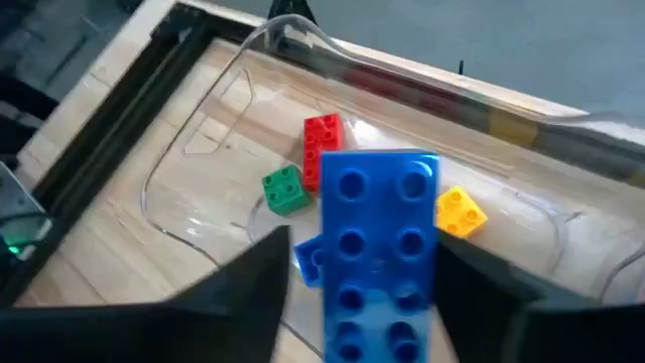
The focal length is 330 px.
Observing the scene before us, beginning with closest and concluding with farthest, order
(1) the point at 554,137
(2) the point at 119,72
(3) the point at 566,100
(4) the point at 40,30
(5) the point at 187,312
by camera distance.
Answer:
(5) the point at 187,312, (1) the point at 554,137, (2) the point at 119,72, (3) the point at 566,100, (4) the point at 40,30

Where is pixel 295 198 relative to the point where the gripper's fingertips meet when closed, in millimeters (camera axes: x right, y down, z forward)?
(-38, -5, 169)

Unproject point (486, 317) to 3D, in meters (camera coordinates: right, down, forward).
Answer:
(0.034, 0.029, 0.070)

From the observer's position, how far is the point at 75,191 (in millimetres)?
372

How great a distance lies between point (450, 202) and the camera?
0.229 meters

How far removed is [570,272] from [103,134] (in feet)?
1.600

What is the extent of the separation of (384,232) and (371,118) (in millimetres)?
227

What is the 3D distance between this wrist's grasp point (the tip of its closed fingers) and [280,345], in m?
0.189

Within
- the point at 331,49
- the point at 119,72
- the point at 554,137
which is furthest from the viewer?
the point at 119,72

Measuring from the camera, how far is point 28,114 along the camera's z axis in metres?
1.012

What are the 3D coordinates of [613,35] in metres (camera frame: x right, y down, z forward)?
(1.020, -0.526, 1.167)

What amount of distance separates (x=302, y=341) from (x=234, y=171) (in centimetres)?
17.2

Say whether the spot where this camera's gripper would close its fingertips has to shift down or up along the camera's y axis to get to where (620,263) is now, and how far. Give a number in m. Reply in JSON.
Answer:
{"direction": "down", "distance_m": 0.034}

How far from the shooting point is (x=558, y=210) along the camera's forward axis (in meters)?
0.231

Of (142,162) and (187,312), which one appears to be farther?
(142,162)

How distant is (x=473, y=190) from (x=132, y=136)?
37.7 centimetres

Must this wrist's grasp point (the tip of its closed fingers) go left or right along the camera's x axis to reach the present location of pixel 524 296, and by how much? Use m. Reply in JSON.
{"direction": "right", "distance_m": 0.026}

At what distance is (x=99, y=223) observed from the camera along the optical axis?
14.30 inches

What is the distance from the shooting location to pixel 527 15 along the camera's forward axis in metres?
1.303

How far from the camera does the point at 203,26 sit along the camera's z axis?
0.408 m

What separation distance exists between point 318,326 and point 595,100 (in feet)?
4.289

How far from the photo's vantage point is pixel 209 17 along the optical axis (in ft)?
1.341

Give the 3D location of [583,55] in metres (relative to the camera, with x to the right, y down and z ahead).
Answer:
(0.919, -0.457, 1.174)

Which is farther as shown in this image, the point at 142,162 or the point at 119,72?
the point at 119,72

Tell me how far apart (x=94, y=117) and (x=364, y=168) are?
1.465 feet

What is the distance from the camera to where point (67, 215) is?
365 mm

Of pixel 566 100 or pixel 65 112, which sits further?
pixel 566 100
